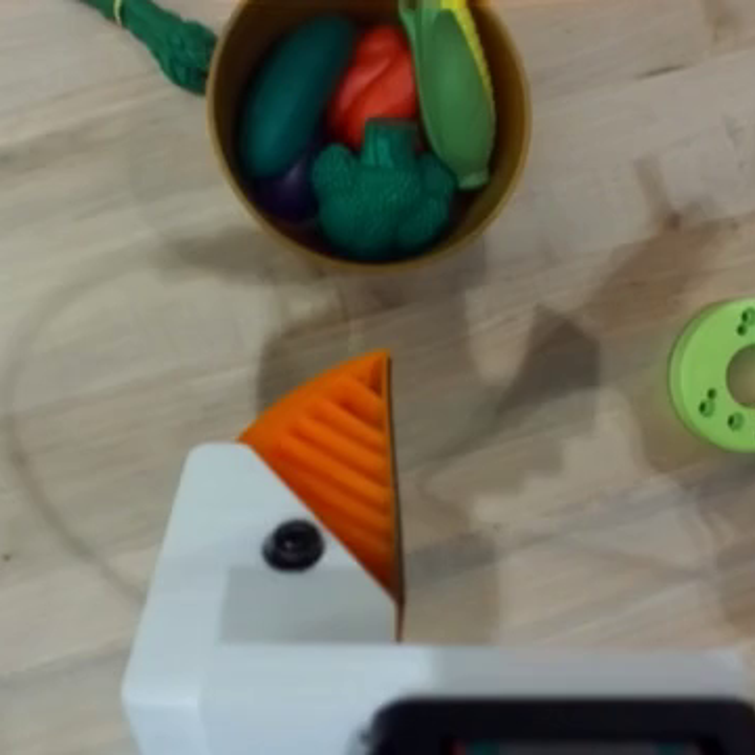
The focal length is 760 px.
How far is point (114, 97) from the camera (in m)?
0.403
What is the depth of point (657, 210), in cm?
44.0
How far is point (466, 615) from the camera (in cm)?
44.6
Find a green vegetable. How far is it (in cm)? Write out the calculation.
Location: (382, 189)
Edges: (325, 236), (433, 156)
Apparent span = √((433 − 325)² + (236 − 156)²) = 134 px
Real span ≈ 6.1 cm
Depth = focal length × real span / apparent span = 760 × 6.1 / 134 = 34.6 cm
